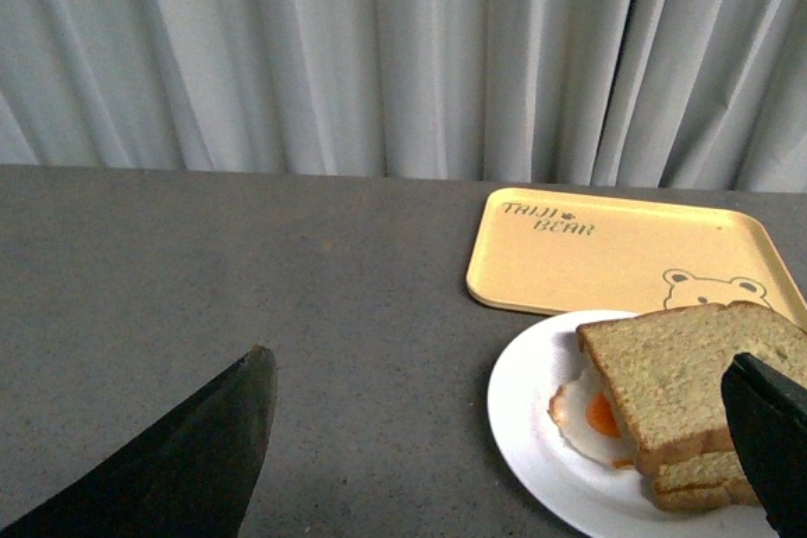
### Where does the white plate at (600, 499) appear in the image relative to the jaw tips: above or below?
below

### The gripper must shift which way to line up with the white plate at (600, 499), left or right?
right

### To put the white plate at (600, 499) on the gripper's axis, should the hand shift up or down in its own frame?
down

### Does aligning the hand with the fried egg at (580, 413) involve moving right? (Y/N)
Y

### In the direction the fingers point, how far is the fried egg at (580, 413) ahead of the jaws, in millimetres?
205 mm

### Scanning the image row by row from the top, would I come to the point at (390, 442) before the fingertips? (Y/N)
N

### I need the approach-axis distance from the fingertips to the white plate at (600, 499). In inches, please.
5.5 in

